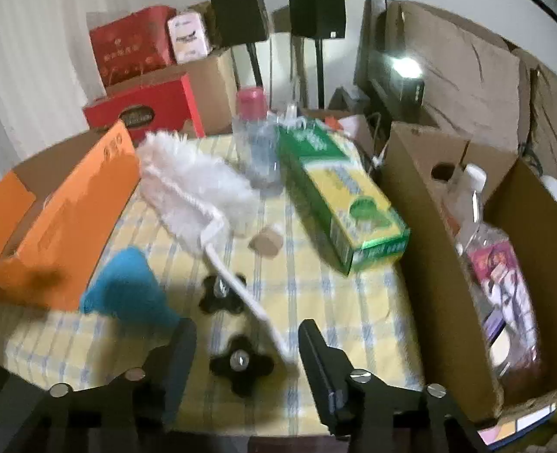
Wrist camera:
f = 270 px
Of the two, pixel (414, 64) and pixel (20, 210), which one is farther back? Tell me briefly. Of the pair pixel (414, 64) and pixel (20, 210), the one farther out is pixel (414, 64).
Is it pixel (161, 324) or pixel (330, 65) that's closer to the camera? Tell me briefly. Measured from the camera, the closer of pixel (161, 324) and pixel (330, 65) is pixel (161, 324).
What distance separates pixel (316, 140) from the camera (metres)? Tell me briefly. In this image, the depth of pixel (316, 140) is roughly 0.304 metres.
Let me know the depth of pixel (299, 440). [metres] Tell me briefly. Along the camera's viewing axis, pixel (299, 440) is 0.542 metres out.
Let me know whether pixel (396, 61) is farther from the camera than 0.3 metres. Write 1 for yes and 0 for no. 1
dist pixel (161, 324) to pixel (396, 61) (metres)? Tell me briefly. The estimated distance from pixel (396, 61) to pixel (161, 324) is 0.801 metres.
